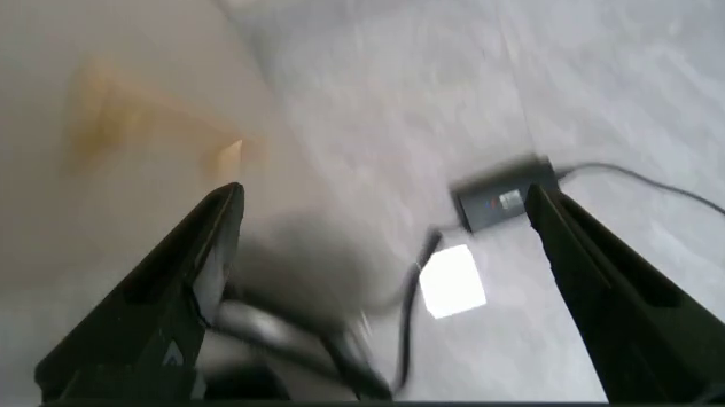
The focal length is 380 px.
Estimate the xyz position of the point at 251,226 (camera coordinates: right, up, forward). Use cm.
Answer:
(-23.5, -4.9, 79.0)

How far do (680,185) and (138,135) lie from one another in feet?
3.752

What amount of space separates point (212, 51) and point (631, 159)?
0.894m

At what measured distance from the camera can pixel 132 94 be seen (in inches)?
31.09

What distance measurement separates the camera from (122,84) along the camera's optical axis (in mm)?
788

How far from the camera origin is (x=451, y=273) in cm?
79.0

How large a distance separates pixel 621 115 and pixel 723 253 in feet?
1.187

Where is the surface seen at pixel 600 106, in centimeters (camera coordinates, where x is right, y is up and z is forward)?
(48.6, 19.9, 76.4)

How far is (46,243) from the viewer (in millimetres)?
812

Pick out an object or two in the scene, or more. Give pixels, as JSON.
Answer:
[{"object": "cable", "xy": [642, 178]}]

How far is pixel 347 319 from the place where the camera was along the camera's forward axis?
0.811m

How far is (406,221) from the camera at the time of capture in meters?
0.791

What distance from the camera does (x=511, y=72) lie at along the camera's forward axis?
76.2 cm

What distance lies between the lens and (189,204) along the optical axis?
79.1cm

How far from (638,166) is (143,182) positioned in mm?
1040
